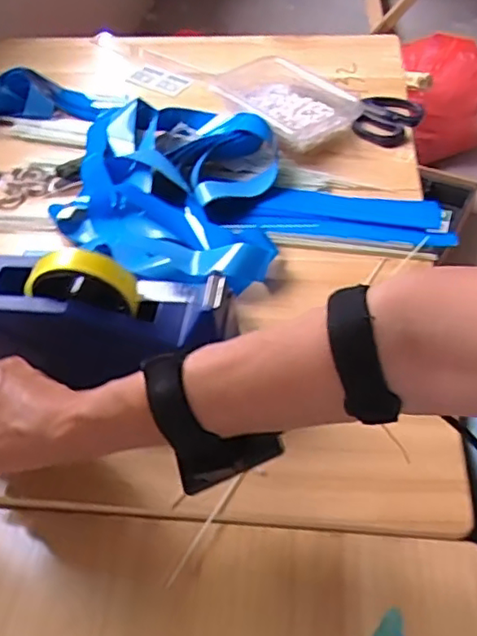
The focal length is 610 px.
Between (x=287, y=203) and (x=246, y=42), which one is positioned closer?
(x=287, y=203)

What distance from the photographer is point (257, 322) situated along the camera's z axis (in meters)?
0.563

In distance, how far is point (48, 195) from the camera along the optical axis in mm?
703

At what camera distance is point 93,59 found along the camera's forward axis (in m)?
0.924

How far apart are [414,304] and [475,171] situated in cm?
124.0

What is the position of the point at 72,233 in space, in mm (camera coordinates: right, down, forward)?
(-175, -90, 638)

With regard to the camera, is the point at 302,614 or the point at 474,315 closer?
the point at 474,315

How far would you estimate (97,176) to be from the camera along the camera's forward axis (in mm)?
679

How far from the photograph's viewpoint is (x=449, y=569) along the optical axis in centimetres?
41.9

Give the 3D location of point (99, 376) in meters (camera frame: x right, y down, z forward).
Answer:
(-0.111, 0.046, 0.493)

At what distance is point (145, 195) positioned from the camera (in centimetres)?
63.3

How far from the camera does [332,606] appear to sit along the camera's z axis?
411mm

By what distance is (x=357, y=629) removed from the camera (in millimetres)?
404

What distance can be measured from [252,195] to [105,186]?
16.3cm

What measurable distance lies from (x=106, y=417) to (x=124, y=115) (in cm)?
50.2

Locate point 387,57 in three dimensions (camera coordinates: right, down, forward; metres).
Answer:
(0.214, -0.375, 0.843)

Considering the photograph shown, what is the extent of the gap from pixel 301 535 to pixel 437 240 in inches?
12.54

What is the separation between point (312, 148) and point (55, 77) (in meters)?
0.426

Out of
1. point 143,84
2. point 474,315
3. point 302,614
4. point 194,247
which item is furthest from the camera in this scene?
point 143,84

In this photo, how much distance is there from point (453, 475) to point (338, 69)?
2.060ft

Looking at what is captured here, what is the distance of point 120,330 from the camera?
465mm

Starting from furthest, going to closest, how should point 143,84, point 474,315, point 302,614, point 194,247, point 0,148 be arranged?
point 143,84
point 0,148
point 194,247
point 302,614
point 474,315

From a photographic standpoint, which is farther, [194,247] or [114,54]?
[114,54]
